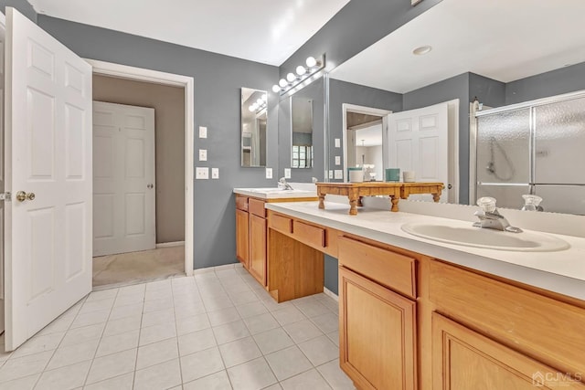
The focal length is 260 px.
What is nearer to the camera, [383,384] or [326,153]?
[383,384]

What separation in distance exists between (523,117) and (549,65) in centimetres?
18

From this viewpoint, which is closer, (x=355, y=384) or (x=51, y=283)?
(x=355, y=384)

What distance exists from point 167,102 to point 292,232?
3211mm

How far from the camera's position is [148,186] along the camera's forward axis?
11.9 feet

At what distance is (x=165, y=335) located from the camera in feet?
5.25

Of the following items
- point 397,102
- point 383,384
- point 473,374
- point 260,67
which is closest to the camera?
point 473,374

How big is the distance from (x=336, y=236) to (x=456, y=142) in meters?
0.73

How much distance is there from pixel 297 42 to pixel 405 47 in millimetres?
1325

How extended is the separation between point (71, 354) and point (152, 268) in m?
1.49

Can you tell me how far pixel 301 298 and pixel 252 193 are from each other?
968 mm

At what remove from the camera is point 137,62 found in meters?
2.41

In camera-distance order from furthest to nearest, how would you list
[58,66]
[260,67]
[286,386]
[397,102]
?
[260,67] > [58,66] > [397,102] > [286,386]

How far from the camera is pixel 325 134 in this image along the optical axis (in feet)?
7.22

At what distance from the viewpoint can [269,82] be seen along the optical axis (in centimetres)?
301

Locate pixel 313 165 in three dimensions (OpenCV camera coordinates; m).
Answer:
(0.20, -0.27, 2.41)

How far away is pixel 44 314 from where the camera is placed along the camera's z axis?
5.50 ft

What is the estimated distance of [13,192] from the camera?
56.8 inches

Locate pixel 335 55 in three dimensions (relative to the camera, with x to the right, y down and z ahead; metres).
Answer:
(0.35, -1.12, 2.08)

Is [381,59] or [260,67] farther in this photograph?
[260,67]

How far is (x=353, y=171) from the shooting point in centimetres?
154

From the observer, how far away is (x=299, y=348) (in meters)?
1.47

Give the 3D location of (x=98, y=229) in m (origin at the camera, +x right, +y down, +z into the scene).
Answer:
(-2.48, 0.44, 3.32)
